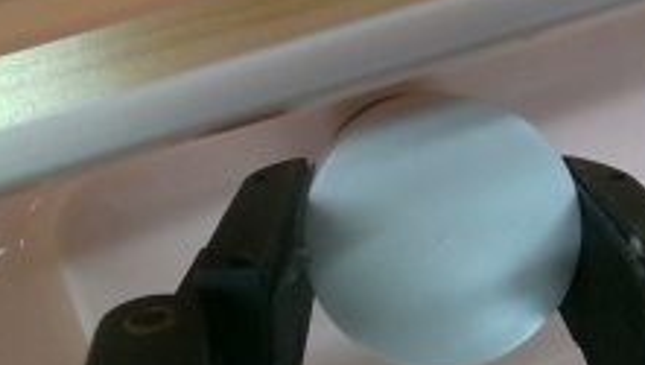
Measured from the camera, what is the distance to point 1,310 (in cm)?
16.4

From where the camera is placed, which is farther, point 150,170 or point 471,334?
point 150,170

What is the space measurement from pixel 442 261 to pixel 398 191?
0.01 meters

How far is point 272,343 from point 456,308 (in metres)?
0.03

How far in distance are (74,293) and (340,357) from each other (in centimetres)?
7.0

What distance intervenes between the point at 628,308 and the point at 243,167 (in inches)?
4.16

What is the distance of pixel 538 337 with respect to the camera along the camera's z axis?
0.549 feet

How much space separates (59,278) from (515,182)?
12.6cm

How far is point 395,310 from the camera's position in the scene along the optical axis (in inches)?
3.36

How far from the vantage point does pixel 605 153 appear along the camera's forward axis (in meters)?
0.16

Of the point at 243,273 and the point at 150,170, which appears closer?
the point at 243,273

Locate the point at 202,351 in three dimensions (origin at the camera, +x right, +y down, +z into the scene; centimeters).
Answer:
(-1.2, 1.7, 6.4)

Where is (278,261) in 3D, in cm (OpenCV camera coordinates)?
(-0.5, 1.0, 7.8)

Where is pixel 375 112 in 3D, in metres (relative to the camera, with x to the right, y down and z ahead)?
(0.008, -0.010, 0.089)

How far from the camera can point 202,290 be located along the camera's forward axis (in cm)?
7.3

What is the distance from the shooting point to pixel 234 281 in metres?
0.07

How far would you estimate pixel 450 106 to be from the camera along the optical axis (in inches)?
3.39

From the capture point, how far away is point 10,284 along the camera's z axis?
165 mm

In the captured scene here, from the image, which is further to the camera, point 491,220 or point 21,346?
point 21,346

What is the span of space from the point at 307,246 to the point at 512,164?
0.03 meters

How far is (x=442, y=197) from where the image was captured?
84mm
